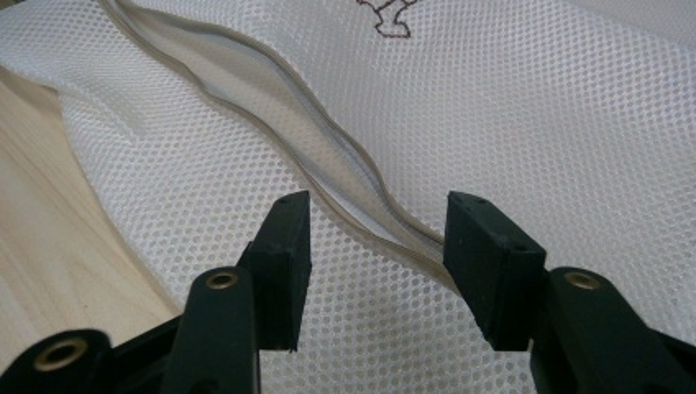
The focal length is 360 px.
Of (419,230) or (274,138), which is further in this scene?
(274,138)

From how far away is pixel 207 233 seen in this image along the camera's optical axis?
151mm

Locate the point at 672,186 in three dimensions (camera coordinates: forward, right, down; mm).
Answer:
(161, 148, -5)

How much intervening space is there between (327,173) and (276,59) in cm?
6.0

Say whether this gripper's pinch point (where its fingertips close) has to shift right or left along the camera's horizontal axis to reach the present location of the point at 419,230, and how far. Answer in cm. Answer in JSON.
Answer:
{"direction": "right", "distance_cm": 2.1}

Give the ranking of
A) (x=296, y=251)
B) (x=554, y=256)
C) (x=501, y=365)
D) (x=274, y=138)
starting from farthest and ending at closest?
1. (x=274, y=138)
2. (x=554, y=256)
3. (x=501, y=365)
4. (x=296, y=251)

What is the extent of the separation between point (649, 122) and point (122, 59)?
0.286m

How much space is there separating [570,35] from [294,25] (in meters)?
0.151

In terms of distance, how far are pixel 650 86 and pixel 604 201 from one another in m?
0.074

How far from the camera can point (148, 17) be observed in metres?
0.212

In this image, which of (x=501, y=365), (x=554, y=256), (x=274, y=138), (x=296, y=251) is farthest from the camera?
(x=274, y=138)

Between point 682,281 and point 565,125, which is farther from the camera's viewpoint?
point 565,125

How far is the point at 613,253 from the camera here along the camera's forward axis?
0.147 meters

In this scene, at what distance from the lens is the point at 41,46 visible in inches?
8.19

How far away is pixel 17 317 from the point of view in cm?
14.0

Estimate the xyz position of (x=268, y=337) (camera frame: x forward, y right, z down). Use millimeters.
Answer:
(78, -17, 31)

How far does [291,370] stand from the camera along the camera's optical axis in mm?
126

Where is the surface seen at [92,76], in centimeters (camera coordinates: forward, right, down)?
(19.7, -14.1, -6.8)

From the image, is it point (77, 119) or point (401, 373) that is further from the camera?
point (77, 119)

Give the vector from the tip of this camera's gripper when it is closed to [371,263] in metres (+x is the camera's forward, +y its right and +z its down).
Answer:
(0.032, 0.001, 0.018)

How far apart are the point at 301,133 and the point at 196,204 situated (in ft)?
0.189

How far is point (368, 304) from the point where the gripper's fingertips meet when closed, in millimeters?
41

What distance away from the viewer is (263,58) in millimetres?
173

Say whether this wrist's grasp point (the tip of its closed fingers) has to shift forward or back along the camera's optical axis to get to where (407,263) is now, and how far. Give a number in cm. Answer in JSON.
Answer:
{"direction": "forward", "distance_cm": 3.1}

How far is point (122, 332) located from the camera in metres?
0.136

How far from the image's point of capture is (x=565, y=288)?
0.219 feet

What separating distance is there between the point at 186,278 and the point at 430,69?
0.520 feet
